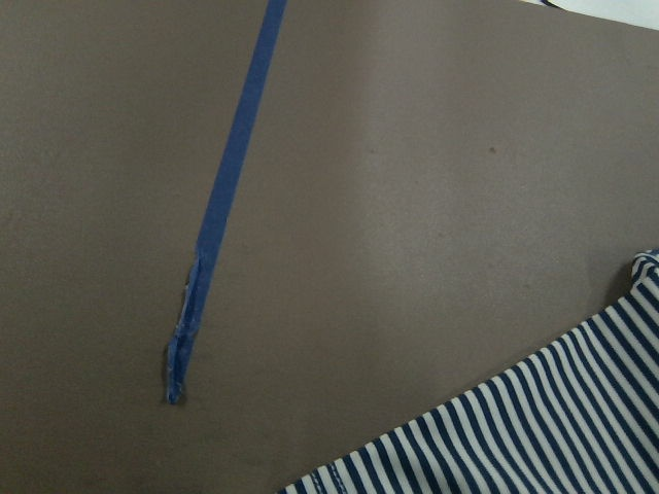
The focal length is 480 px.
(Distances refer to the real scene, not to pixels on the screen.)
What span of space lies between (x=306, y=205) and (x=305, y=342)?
61 mm

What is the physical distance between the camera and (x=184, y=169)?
0.212 m

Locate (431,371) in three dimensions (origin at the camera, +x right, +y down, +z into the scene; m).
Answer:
(0.040, 0.047, 0.186)

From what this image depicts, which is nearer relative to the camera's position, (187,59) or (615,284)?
(615,284)

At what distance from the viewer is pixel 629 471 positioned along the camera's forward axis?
0.176 m

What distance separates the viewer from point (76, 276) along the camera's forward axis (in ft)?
0.610

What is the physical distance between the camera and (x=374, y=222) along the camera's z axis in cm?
21.1

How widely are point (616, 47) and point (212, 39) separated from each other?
230mm

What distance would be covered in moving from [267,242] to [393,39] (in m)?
0.140

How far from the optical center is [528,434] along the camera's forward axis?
0.179 meters

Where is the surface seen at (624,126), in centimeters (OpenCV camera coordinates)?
(15.6, -6.6, 25.3)

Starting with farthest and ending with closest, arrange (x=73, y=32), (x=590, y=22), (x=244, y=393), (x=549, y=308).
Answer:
1. (x=590, y=22)
2. (x=73, y=32)
3. (x=549, y=308)
4. (x=244, y=393)

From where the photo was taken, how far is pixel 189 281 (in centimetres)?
18.9

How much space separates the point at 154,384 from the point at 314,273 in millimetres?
73

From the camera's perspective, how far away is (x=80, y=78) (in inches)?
8.89

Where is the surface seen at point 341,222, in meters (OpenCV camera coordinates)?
(0.005, -0.012, 0.209)

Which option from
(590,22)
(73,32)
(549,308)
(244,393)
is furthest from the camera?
(590,22)

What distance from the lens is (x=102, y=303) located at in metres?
0.183

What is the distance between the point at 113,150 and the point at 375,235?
121mm

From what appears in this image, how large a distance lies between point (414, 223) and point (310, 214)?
0.046 m

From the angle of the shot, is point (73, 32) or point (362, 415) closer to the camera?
point (362, 415)

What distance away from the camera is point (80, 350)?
174mm

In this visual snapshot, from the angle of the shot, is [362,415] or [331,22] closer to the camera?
[362,415]
